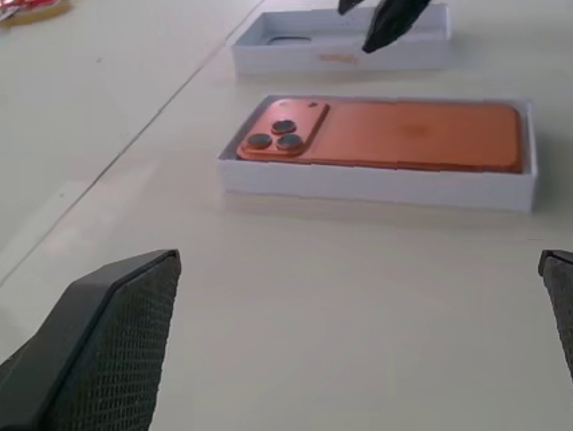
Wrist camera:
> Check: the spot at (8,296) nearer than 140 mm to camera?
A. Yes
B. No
B
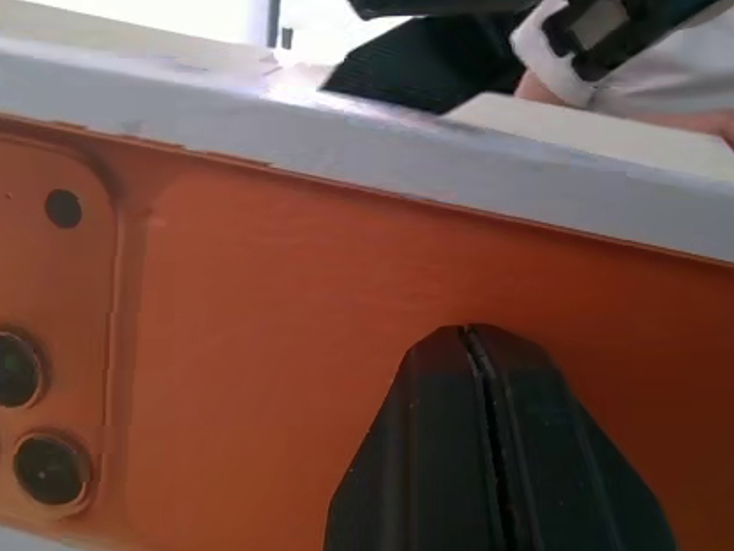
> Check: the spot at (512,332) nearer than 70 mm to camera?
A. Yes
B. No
B
